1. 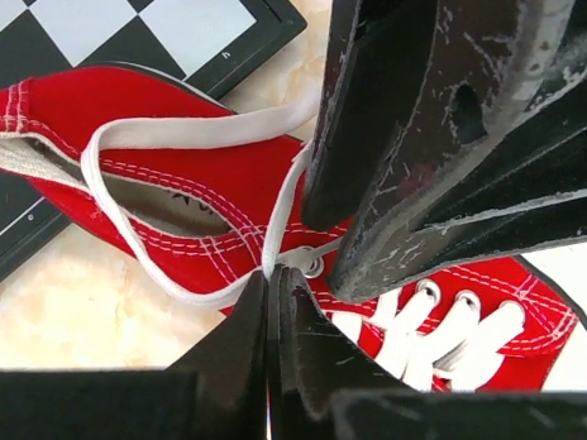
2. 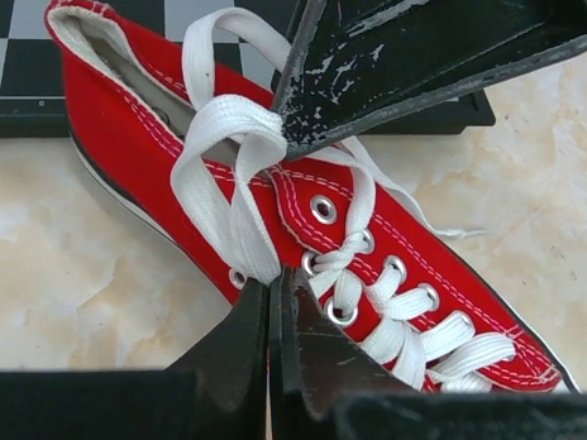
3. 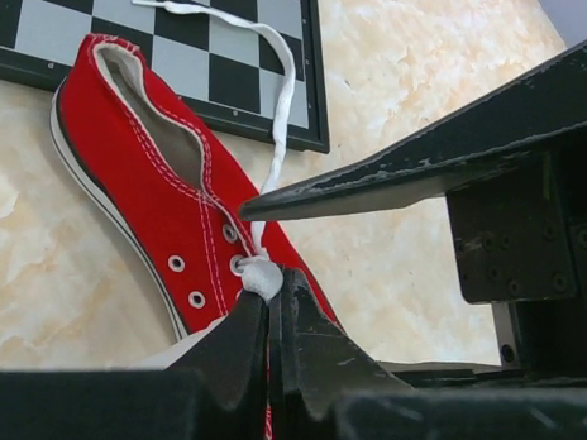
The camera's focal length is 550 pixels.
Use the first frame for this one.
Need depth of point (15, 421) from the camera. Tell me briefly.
The picture puts point (15, 421) at a depth of 3.5 cm.
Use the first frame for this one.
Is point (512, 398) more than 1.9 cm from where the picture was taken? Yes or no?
Yes.
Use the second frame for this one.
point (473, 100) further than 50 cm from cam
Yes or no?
No.
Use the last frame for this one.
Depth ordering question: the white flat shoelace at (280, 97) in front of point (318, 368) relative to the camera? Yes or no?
No.
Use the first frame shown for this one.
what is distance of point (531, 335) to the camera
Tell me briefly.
The camera is separated from point (531, 335) by 18.8 cm.
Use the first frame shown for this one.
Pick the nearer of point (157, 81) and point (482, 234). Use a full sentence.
Measured from the camera, the closer of point (157, 81) and point (482, 234) is point (482, 234).
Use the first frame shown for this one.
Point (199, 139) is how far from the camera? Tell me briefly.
Point (199, 139) sits 18.2 cm from the camera.
